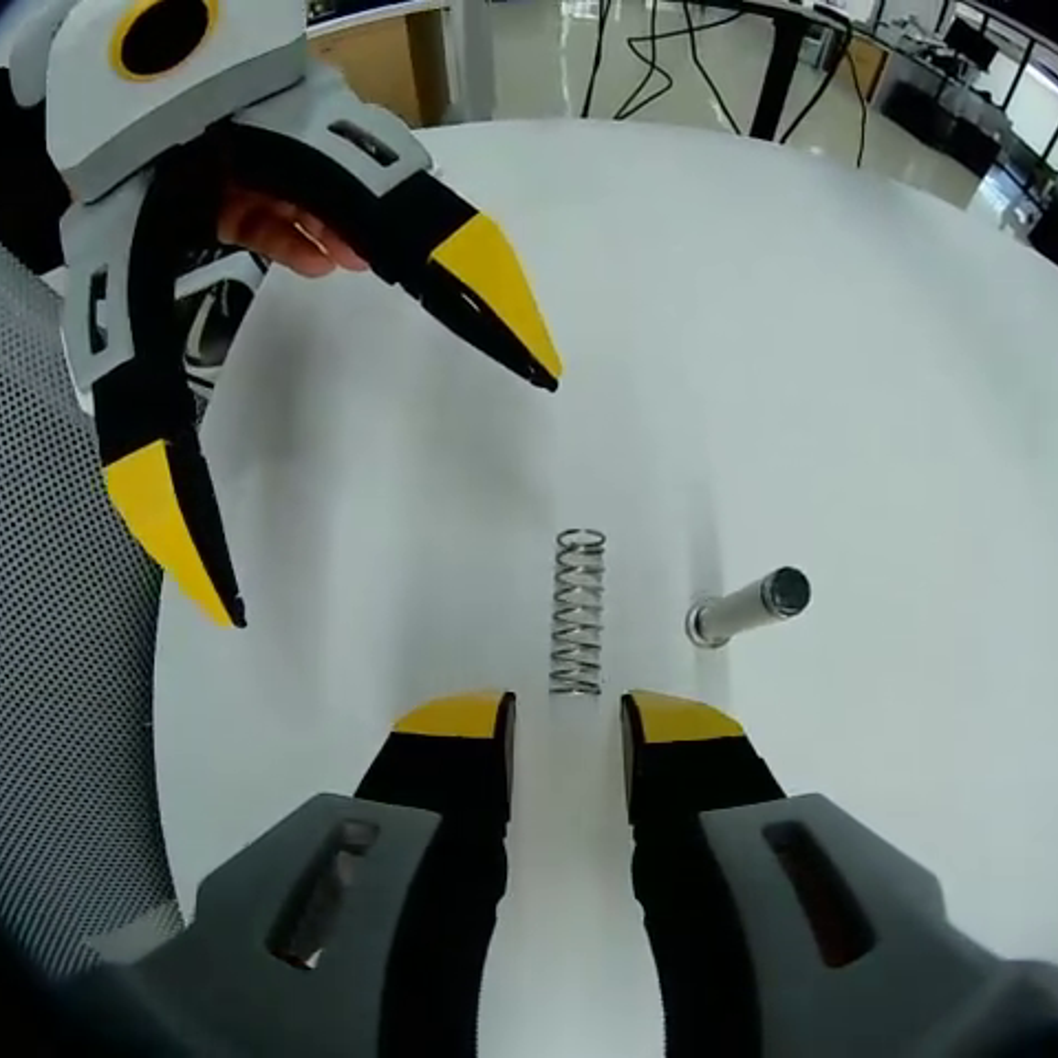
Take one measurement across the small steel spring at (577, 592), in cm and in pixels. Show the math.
Physical span ≈ 5.6 cm
Endpoints: (574, 695), (580, 530)
Span in the image = √((580 - 574)² + (695 - 530)²) = 165 px
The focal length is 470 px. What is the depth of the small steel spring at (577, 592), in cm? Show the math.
Distance from the camera = focal length · physical span / span in the image = 470 · 5.6 / 165 = 16.0 cm
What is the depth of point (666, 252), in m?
0.225
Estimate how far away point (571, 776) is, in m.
0.128
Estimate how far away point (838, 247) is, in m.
0.239
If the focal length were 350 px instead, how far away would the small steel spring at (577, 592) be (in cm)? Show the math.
Distance from the camera = focal length · physical span / span in the image = 350 · 5.6 / 165 = 11.9 cm
